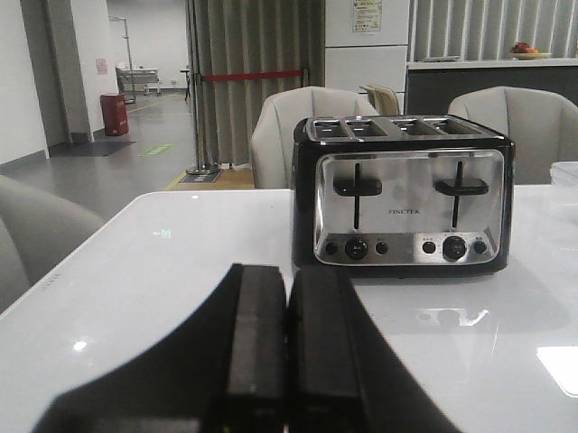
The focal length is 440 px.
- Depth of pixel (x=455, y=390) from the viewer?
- 37.4 centimetres
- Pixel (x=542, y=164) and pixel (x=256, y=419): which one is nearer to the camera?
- Pixel (x=256, y=419)
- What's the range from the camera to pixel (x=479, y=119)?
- 137.0 centimetres
